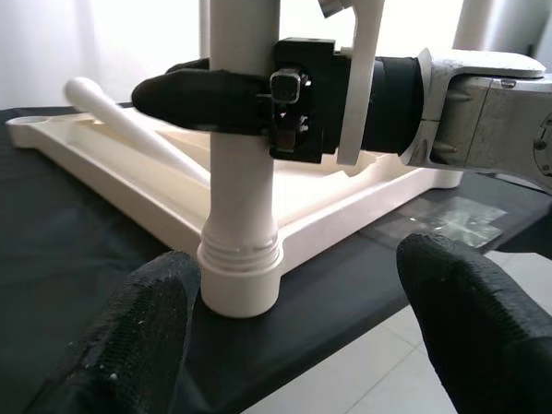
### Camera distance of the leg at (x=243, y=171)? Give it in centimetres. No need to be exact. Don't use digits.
Twenty centimetres

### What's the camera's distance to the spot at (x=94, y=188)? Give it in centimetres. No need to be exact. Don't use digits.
Forty centimetres

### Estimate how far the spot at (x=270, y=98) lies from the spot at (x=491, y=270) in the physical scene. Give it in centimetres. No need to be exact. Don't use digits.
Thirteen centimetres

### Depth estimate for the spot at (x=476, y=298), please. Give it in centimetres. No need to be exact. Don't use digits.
Seven centimetres

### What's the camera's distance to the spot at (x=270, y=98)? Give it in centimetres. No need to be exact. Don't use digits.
Seventeen centimetres

